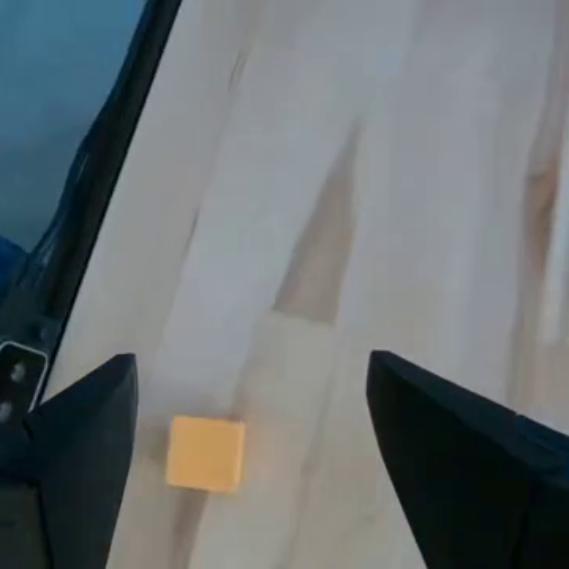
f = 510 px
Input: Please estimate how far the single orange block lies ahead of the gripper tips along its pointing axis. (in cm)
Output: Roughly 8.3cm.
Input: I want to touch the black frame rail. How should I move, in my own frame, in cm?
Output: Left 7.5cm; up 0.5cm; forward 19.4cm.
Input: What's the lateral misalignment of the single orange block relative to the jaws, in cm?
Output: Left 1.2cm.
